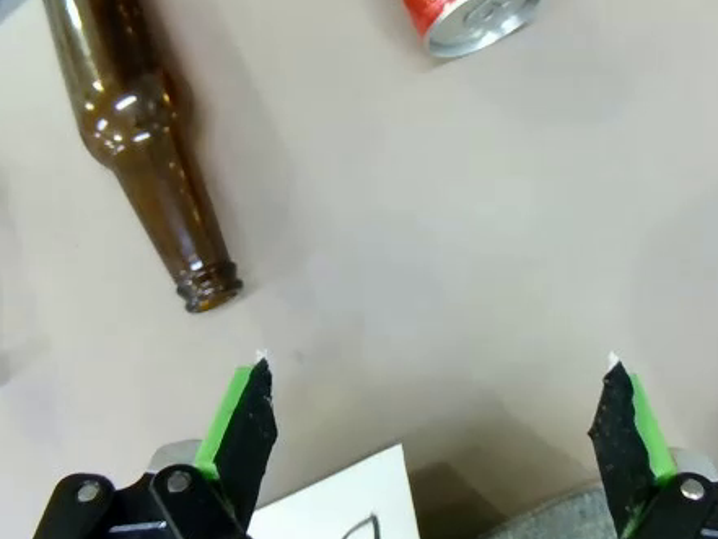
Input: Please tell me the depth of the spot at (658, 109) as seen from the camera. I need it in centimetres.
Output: 22.4 centimetres
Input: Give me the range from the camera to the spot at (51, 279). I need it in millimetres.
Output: 283 millimetres
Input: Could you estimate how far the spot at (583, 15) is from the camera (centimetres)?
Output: 23.2 centimetres
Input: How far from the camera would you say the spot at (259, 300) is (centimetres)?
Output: 25.8 centimetres
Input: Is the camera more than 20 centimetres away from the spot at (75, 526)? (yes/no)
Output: No
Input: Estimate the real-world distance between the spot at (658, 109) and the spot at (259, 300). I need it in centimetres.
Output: 19.3 centimetres
